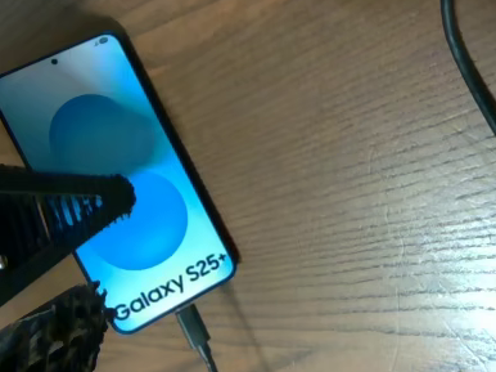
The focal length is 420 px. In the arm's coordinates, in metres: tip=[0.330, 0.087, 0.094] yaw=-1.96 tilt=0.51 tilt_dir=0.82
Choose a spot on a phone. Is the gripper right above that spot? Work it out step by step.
Phone: pixel (85, 120)
Spot straight below the gripper: (403, 183)
Gap right in the image ≈ -0.174 m
Gap up in the image ≈ 0.018 m
Image right, in the arm's axes = (cos(yaw), sin(yaw)) = (cos(-1.96), sin(-1.96)) = (-0.379, -0.925)
Image up, in the arm's axes = (-sin(yaw), cos(yaw)) = (0.925, -0.379)
Move = gap right × image right + gap up × image up = -0.174 × (-0.379, -0.925) + 0.018 × (0.925, -0.379) = (0.083, 0.154) m
New position = tip + move = (0.330, 0.087) + (0.083, 0.154) = (0.413, 0.241) m
Distance to move = √(0.083² + 0.154²) = 0.175 m
Lined up (within 0.02 m)? 0.175 ≥ 0.02, so no
